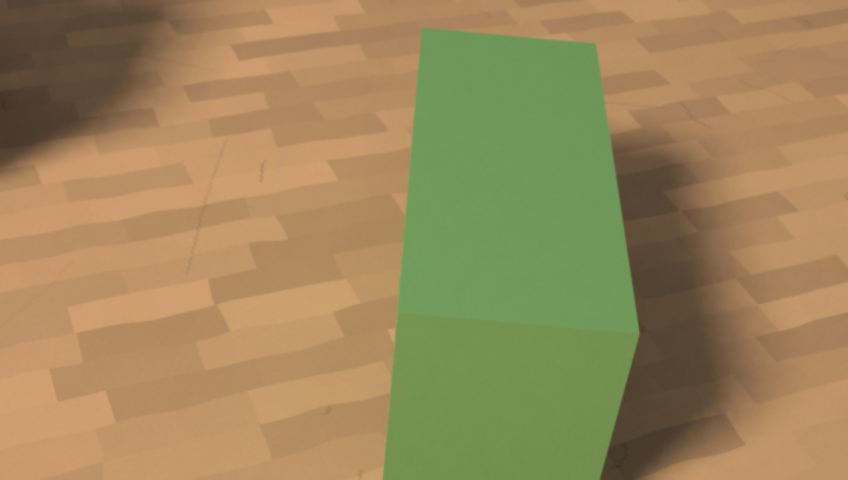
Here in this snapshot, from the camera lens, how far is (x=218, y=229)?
11.79 inches

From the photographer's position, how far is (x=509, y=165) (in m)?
0.239

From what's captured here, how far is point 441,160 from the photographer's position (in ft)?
0.783

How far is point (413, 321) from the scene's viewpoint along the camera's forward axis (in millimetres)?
203

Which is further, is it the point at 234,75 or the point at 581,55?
the point at 234,75

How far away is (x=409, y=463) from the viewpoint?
0.227m

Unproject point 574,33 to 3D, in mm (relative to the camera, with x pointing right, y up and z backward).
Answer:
(51, 70, -394)

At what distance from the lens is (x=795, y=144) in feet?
1.156

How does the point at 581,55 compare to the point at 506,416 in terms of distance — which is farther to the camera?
the point at 581,55

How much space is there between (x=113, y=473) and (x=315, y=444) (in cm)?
4.1

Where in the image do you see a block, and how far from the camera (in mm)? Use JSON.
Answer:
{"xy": [509, 267], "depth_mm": 214}

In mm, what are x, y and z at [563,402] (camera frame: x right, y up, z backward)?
(26, -30, -215)

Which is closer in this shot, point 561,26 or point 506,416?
point 506,416

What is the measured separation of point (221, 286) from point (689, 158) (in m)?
0.144

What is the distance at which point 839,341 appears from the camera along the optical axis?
286 mm

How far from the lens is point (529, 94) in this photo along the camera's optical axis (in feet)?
0.856

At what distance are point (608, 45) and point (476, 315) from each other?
0.209 m

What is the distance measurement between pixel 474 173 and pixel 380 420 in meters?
0.059
